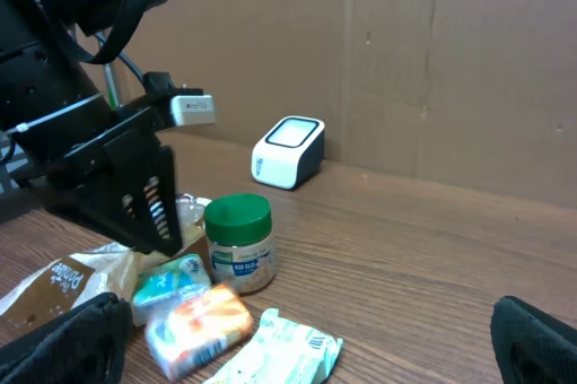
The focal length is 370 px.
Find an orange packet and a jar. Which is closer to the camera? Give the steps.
Orange packet: pixel (206, 325), depth ~ 30.3 cm
Jar: pixel (238, 224), depth ~ 33.9 cm
Depths: 30.3 < 33.9
Answer: orange packet
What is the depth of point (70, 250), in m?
0.445
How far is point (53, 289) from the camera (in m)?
0.316
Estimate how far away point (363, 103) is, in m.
0.641
